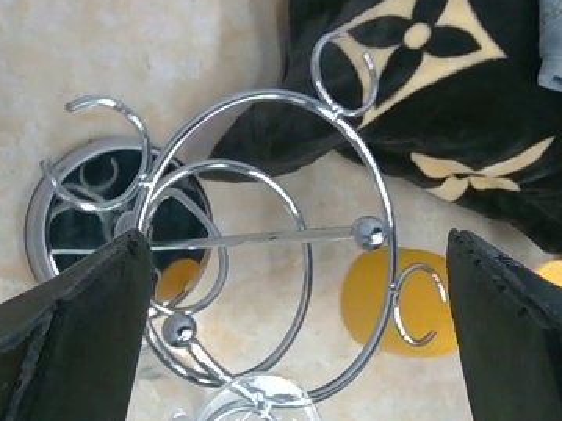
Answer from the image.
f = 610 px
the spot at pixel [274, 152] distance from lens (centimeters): 49.1
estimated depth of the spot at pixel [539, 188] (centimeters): 63.2
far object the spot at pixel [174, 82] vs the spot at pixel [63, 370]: spot at pixel [174, 82]
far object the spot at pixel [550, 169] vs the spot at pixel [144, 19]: spot at pixel [550, 169]
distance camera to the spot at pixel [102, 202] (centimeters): 46.7
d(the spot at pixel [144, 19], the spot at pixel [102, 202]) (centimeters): 16.7
